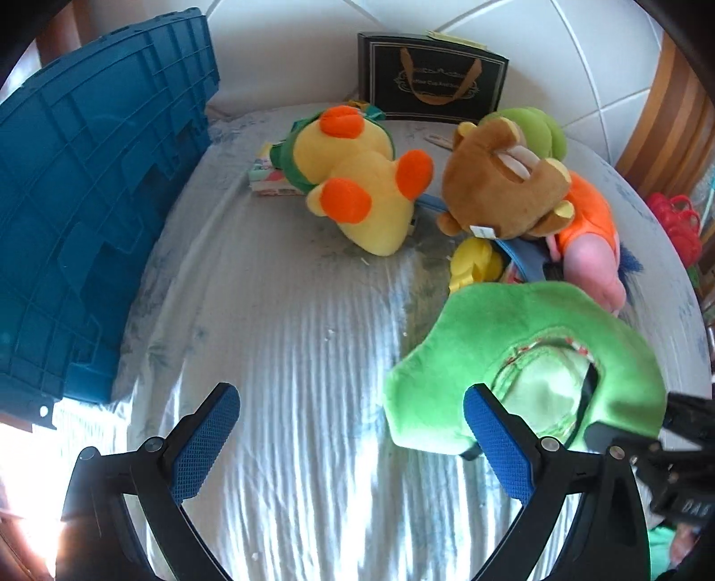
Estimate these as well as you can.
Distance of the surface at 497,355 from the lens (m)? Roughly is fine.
0.15
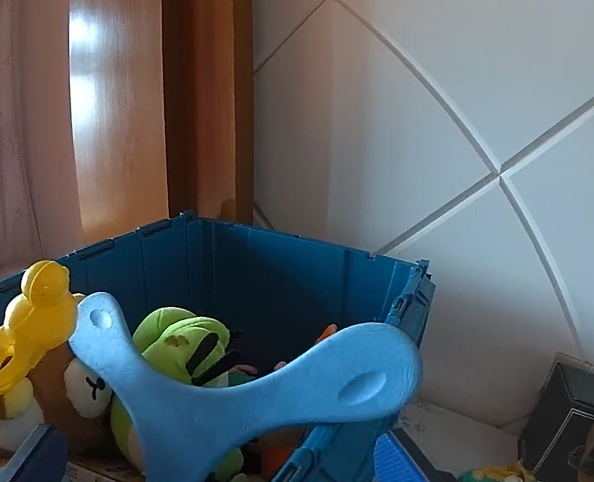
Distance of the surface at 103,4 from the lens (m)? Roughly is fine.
0.62
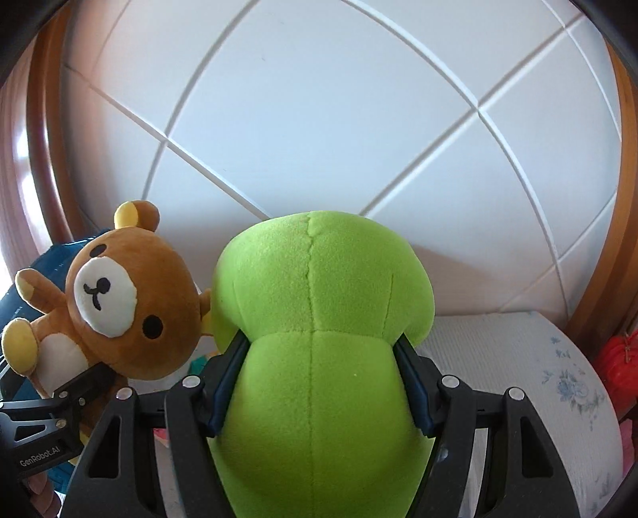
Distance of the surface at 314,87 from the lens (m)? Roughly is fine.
0.33
